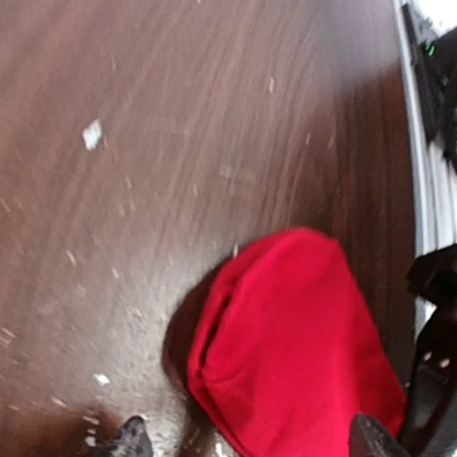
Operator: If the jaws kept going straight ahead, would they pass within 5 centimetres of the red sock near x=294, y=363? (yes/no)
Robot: yes
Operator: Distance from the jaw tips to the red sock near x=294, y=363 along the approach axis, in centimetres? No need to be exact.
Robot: Still 4 centimetres.
